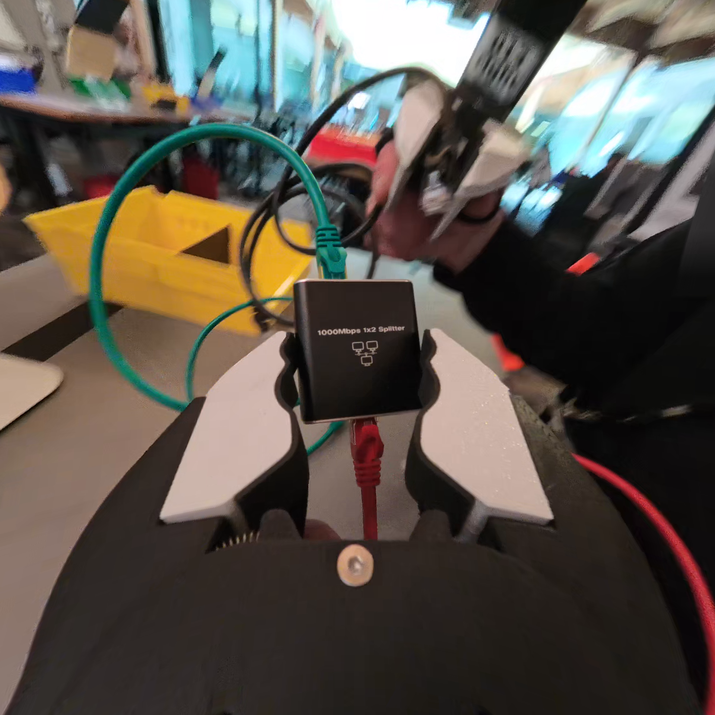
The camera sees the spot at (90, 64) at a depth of 178.9 centimetres.
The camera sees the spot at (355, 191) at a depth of 145.8 centimetres.
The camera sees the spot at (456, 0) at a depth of 487.8 centimetres.
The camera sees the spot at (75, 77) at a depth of 175.5 centimetres.
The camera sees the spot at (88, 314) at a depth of 39.3 centimetres.
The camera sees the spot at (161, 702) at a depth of 3.7 centimetres.
